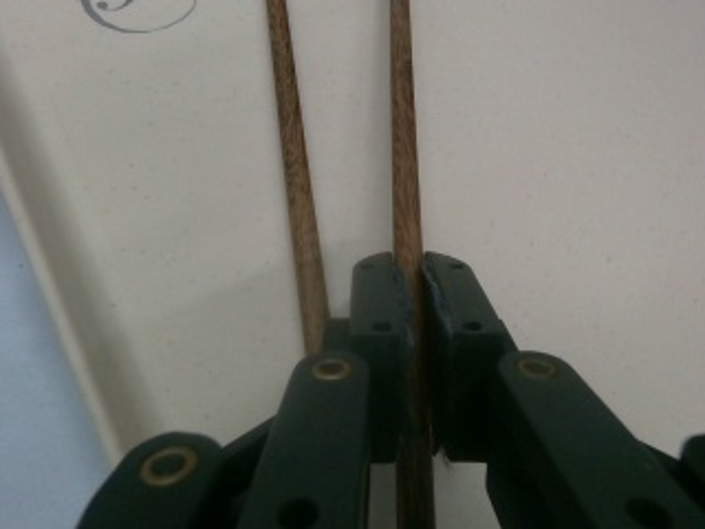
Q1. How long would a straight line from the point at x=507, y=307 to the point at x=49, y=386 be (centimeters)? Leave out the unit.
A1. 10.5

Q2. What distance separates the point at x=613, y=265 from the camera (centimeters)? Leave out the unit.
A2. 13.4

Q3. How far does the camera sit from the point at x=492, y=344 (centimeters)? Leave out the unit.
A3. 7.5

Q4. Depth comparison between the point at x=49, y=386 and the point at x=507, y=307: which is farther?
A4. point at x=507, y=307

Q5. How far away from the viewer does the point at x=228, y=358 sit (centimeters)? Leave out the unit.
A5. 10.3

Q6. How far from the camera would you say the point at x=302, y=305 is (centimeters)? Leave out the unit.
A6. 11.0

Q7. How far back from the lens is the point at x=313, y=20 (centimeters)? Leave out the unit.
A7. 13.8

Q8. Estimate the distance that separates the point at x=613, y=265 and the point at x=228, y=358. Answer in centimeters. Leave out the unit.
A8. 10.8

